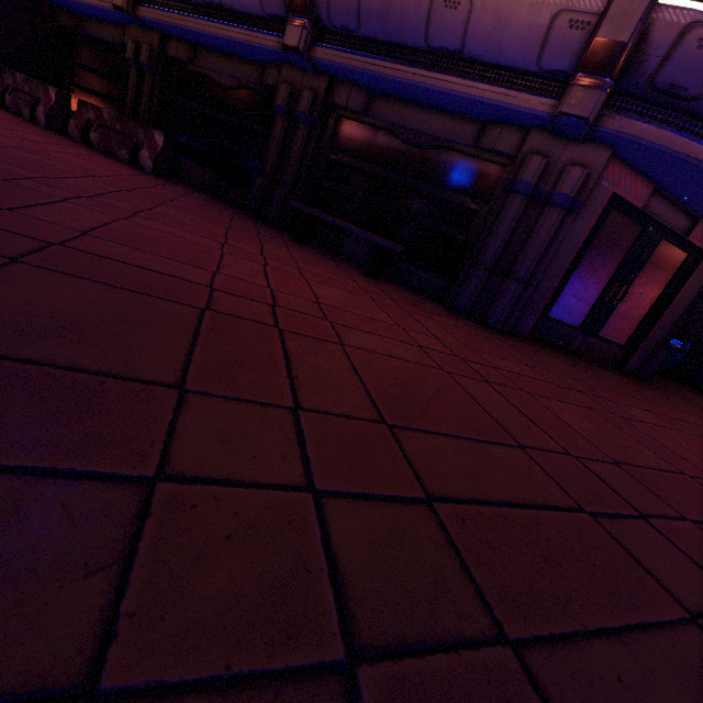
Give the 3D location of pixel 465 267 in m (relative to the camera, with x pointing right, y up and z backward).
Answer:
(1.96, 1.45, -6.06)

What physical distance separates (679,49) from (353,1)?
4483 millimetres

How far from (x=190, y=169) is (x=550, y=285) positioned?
8.49 metres

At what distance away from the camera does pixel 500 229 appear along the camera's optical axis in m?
5.73

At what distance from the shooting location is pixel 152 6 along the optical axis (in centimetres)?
782

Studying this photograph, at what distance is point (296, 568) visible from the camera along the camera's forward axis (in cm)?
84

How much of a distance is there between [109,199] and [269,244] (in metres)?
1.94

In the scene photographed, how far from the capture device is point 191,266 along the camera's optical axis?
107 inches

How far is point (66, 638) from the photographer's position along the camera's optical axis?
1.92 ft

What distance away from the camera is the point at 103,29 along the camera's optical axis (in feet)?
31.5

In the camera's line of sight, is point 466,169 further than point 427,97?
Yes

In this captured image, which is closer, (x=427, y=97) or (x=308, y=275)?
(x=308, y=275)

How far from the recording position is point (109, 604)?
65cm

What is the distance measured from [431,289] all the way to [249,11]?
20.5ft

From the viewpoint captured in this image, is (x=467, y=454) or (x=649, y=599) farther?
(x=467, y=454)

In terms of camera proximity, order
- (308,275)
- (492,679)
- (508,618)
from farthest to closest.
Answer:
(308,275) → (508,618) → (492,679)

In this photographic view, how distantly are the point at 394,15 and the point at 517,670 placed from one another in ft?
24.1

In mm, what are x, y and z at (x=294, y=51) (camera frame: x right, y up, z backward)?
(-980, 5205, -6090)

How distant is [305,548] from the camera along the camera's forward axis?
35.4 inches

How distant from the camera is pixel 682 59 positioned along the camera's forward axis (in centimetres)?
402

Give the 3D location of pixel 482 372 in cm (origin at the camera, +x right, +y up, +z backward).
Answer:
(116, -19, -311)

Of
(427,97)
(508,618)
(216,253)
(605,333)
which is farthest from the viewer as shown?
(605,333)

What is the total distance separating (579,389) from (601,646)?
144 inches
